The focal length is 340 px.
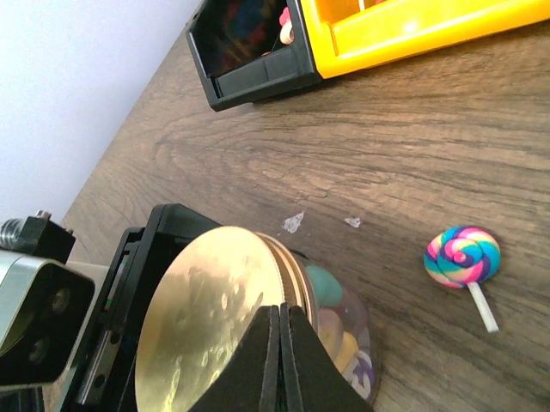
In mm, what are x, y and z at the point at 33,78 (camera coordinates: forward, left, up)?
(546, 394, 210)

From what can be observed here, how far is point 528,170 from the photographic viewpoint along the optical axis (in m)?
0.136

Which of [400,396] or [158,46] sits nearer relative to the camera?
[400,396]

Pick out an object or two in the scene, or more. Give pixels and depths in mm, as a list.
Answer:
- bins (259,81): 248 mm
- lid (216,318): 117 mm
- jar (344,336): 127 mm
- table (412,146): 178 mm

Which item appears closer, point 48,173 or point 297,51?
point 297,51

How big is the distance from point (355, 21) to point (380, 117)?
55 millimetres

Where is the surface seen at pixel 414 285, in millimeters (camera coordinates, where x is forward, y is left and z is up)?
(145, -62, -35)

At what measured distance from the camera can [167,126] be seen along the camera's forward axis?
435mm

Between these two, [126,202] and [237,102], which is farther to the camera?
[126,202]

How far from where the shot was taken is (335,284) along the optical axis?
0.477 ft

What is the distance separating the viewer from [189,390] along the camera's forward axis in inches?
4.34

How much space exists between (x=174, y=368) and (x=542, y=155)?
16.6 cm

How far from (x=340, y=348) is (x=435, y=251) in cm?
5.7

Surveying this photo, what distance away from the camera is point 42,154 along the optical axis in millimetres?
574

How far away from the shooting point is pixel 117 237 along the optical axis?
0.382 m

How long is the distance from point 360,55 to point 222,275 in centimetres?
14.4

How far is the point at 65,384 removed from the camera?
6.24 inches

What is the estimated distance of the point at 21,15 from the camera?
0.521 metres
